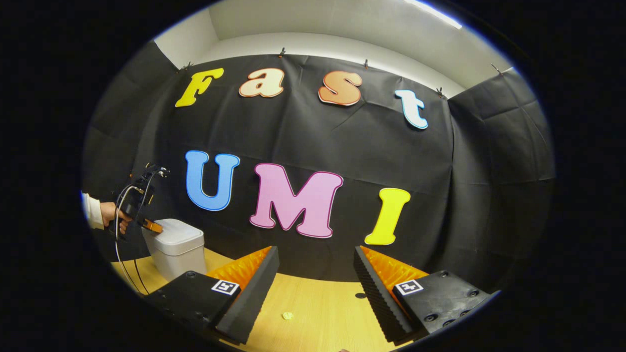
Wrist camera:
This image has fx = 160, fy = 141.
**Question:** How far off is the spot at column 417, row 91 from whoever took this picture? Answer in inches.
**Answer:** About 25.1 inches.

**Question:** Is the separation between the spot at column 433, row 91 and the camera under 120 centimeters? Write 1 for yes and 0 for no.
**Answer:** 1

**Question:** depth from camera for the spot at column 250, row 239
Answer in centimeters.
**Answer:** About 64.5 centimeters.

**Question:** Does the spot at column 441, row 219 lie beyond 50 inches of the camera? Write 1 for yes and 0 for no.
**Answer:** 0

